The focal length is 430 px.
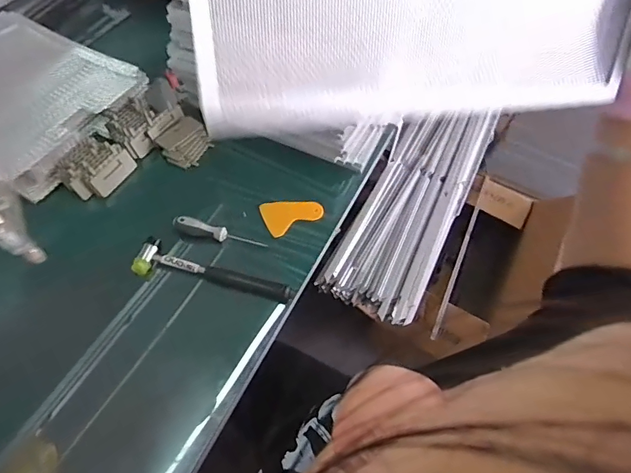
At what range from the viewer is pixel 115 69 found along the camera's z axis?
2.592 feet

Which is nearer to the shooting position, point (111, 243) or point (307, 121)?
point (307, 121)

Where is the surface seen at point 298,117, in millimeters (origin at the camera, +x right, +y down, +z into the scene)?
(-29, -202, 727)

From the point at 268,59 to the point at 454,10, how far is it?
1.016 ft

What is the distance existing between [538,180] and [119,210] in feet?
4.425

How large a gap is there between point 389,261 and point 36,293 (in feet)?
2.418

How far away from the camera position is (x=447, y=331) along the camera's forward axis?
96.1 centimetres

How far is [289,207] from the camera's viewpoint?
0.741 metres

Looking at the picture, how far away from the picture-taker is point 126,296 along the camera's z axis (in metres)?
1.060

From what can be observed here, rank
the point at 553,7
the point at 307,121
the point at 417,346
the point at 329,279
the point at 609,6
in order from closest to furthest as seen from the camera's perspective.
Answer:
the point at 609,6, the point at 553,7, the point at 307,121, the point at 329,279, the point at 417,346

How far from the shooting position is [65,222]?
0.942m

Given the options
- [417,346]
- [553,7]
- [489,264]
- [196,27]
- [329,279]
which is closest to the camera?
[196,27]

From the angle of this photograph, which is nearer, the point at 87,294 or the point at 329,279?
the point at 329,279

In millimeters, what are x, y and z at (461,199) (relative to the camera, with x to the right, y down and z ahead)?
(334, -84, 965)

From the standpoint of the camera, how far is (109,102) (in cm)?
77.0

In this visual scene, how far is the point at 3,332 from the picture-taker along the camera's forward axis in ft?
2.784

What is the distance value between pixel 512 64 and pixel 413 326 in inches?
25.49

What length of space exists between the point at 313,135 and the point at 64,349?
29.06 inches

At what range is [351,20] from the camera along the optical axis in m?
0.621

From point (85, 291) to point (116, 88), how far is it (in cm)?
47.8

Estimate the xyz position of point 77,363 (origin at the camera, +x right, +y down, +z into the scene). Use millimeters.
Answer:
(-548, 294, 992)

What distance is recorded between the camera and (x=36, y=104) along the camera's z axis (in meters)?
0.862
